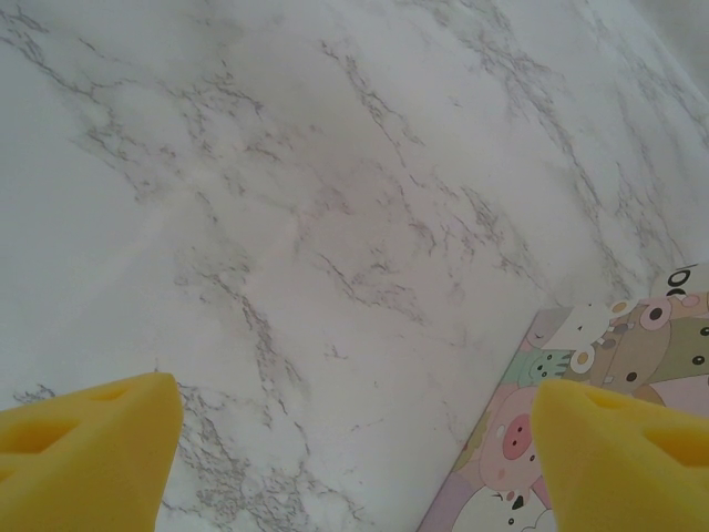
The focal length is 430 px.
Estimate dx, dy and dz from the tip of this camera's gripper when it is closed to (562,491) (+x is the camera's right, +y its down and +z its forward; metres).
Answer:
(0.039, 0.014, -0.013)

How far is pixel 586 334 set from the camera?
269mm

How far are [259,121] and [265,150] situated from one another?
0.73 inches

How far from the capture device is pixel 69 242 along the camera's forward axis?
21.1cm

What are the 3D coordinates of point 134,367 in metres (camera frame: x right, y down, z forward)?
(-0.108, 0.051, 0.213)

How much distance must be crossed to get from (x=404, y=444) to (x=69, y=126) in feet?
0.845

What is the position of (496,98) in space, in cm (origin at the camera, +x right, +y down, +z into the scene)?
(11.6, -13.4, 34.6)

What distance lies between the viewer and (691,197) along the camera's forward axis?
0.434 m

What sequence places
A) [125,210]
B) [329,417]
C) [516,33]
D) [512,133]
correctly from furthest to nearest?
[516,33] > [512,133] > [329,417] > [125,210]

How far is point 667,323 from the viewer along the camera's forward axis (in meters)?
0.228

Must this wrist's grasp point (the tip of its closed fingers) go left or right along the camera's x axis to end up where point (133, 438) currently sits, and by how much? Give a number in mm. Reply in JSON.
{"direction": "left", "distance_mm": 41}

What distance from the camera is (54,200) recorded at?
0.693 ft

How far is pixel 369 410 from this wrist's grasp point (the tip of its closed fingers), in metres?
0.174

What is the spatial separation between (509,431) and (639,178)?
0.292m

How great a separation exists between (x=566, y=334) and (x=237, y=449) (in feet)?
0.707

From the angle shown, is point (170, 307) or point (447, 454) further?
point (447, 454)

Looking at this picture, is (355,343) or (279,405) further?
(355,343)

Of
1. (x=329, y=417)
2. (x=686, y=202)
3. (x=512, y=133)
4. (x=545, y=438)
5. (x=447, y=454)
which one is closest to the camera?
(x=545, y=438)

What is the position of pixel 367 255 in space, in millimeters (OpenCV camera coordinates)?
(9, -6, 276)

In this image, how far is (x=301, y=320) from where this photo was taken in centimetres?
25.1

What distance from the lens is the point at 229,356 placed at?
0.232 meters

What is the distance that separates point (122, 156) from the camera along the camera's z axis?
227mm

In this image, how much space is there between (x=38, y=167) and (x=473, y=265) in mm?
265

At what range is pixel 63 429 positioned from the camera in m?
0.071

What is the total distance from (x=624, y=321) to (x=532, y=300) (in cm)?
7.7

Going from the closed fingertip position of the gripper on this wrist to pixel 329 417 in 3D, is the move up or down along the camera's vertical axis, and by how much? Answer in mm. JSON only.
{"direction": "down", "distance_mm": 58}
